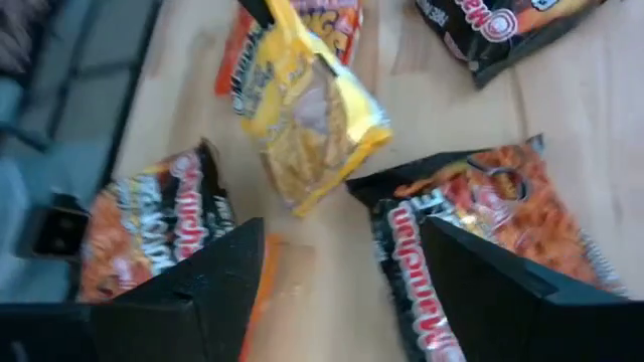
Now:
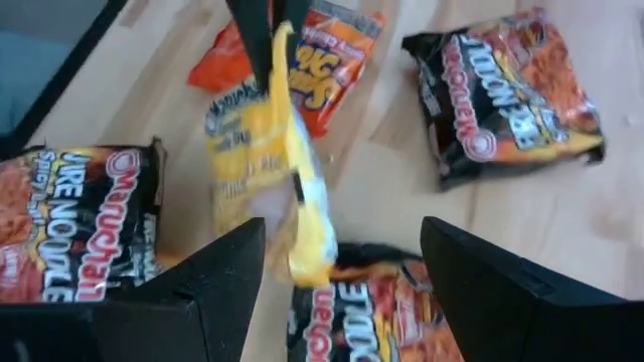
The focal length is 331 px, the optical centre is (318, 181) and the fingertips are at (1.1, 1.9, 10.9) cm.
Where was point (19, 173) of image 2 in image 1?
[108, 202]
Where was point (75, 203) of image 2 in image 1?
[156, 207]
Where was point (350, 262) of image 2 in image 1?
[414, 179]
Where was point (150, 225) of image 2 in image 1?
[223, 205]
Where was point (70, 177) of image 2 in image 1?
[146, 190]
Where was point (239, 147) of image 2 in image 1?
[267, 85]
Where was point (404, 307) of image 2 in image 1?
[483, 193]
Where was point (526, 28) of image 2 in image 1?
out of view
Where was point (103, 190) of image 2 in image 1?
[173, 189]
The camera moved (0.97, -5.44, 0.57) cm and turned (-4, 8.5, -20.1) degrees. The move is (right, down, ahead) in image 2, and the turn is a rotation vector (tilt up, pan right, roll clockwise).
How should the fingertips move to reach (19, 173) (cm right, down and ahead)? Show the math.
In image 1: (108, 202)
Lens distortion: small
With the camera's turn undone = (108, 202) rotated by (4, -8.5, 20.1) degrees = (41, 89)
Disparity in y = 89 - 173 = -84 px
Pixels from centre = 89 - 181 = -92 px
Depth = (focal length * move down - pixels from centre * move ahead) / disparity = (331 * (-5.44) - (-92) * 0.57) / (-84) = (-1800.64 - (-52.44)) / (-84) = -1748.2 / (-84) = 20.8 cm
Right of the camera ≈ -19.1 cm
Down from the camera ≈ -0.5 cm
Offset = (right, down, depth) - fingertips = (-19.1, -0.5, 20.8) - (1.1, 1.9, 10.9) = (-20.2, -2.4, 9.9) cm
Between the fingers? no
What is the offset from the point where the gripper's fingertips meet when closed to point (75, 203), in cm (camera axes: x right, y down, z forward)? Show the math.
In image 1: (156, 207)
Lens distortion: small
With the camera's turn undone = (156, 207) rotated by (4, -8.5, 20.1) degrees = (95, 114)
Disparity in y = 114 - 203 = -89 px
Pixels from centre = 114 - 181 = -67 px
Depth = (focal length * move down - pixels from centre * move ahead) / disparity = (331 * (-5.44) - (-67) * 0.57) / (-89) = (-1800.64 - (-38.19)) / (-89) = -1762.45 / (-89) = 19.8 cm
Right of the camera ≈ -14.7 cm
Down from the camera ≈ 1.3 cm
Offset = (right, down, depth) - fingertips = (-14.7, 1.3, 19.8) - (1.1, 1.9, 10.9) = (-15.8, -0.6, 8.9) cm
Between the fingers? no
